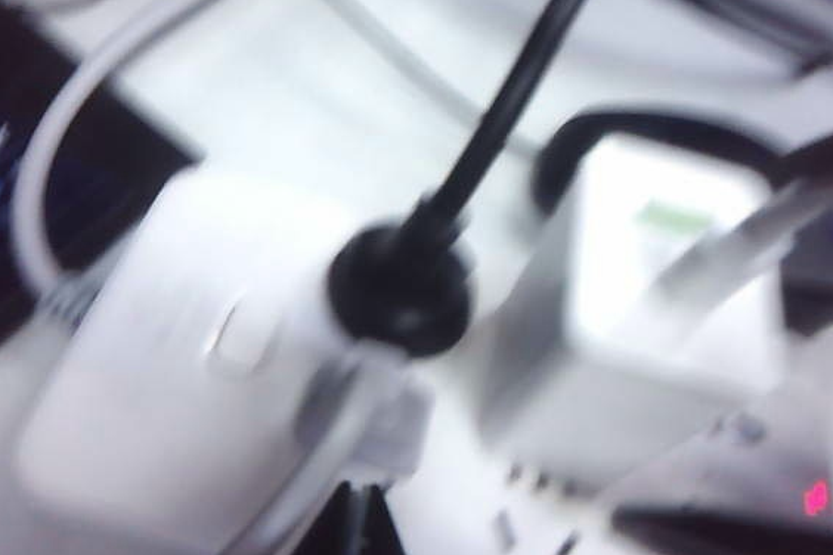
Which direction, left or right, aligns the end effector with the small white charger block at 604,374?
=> Right
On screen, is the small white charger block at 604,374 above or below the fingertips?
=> Above
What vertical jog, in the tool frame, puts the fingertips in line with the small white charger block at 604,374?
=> Up 0.008 meters
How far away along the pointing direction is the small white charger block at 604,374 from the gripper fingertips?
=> 0.015 meters
